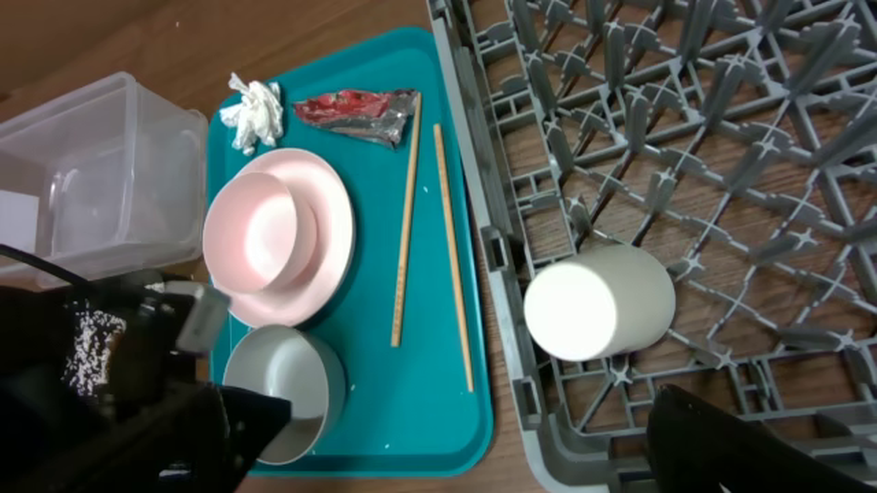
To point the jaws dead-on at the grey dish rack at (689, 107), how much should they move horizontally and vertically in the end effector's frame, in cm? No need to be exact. 19 centimetres to the right; 3 centimetres up.
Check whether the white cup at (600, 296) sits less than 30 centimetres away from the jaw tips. Yep.
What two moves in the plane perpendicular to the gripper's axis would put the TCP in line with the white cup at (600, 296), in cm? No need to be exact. 9 centimetres to the right; 5 centimetres down.
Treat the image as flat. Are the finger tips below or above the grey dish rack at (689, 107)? Below.
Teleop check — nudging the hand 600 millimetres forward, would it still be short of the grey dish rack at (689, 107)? Nope.
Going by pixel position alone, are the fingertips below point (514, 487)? Nope.
